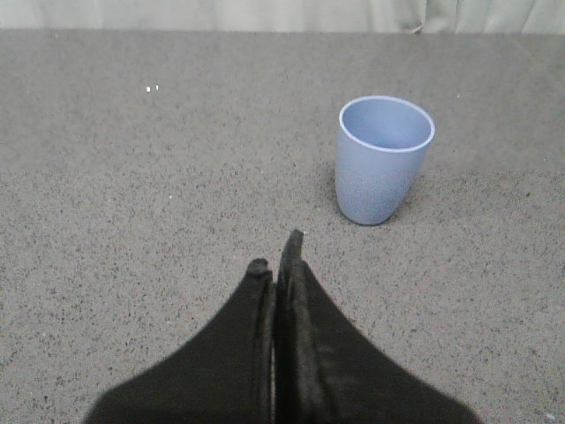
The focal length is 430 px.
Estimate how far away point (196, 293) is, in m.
0.357
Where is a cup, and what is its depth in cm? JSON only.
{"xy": [385, 137], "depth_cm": 40.8}
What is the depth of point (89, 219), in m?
0.410
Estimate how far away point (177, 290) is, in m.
0.359
